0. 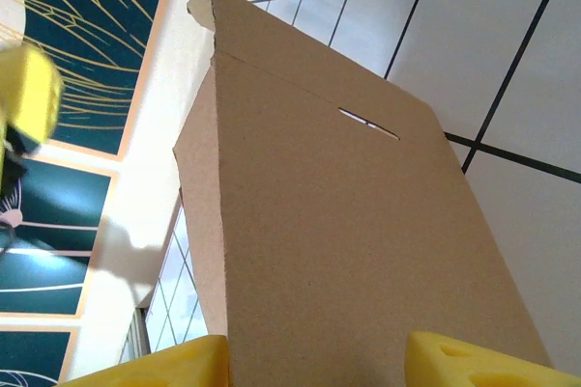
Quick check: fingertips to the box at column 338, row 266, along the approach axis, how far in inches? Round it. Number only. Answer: 1
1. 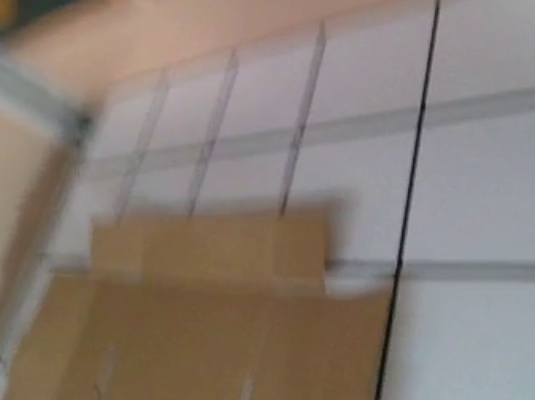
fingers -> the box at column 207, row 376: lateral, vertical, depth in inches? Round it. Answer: 1 left / 10 down / 9 forward
